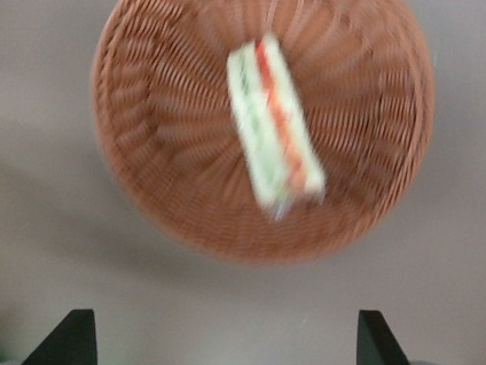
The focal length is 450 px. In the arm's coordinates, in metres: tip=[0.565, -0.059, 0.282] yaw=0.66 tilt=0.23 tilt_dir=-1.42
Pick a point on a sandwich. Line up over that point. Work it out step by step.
Sandwich: at (275, 127)
Spot straight below the gripper: (271, 159)
Error right in the image ≈ 0.001 m
Error up in the image ≈ 0.018 m
Image right, in the arm's axes = (cos(yaw), sin(yaw)) = (cos(0.66), sin(0.66)) = (0.790, 0.613)
Image up, in the arm's axes = (-sin(yaw), cos(yaw)) = (-0.613, 0.790)
Move = error right * image right + error up * image up = 0.001 * (0.790, 0.613) + 0.018 * (-0.613, 0.790) = (-0.010, 0.015) m
New position = tip + move = (0.565, -0.059) + (-0.010, 0.015) = (0.555, -0.044) m
Distance to move = sqrt((-0.010)^2 + 0.015^2) = 0.018 m
Lined up already (within 0.02 m)? 0.018 < 0.02, so yes
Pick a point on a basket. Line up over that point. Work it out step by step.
Basket: at (157, 123)
Spot straight below the gripper: (271, 159)
Error right in the image ≈ -0.122 m
Error up in the image ≈ -0.002 m
Image right, in the arm's axes = (cos(yaw), sin(yaw)) = (cos(0.66), sin(0.66)) = (0.790, 0.613)
Image up, in the arm's axes = (-sin(yaw), cos(yaw)) = (-0.613, 0.790)
Move = error right * image right + error up * image up = -0.122 * (0.790, 0.613) + (-0.002) * (-0.613, 0.790) = (-0.095, -0.076) m
New position = tip + move = (0.565, -0.059) + (-0.095, -0.076) = (0.470, -0.135) m
Distance to move = sqrt((-0.095)^2 + (-0.076)^2) = 0.122 m
Lined up already (within 0.02 m)? 0.122 >= 0.02, so no
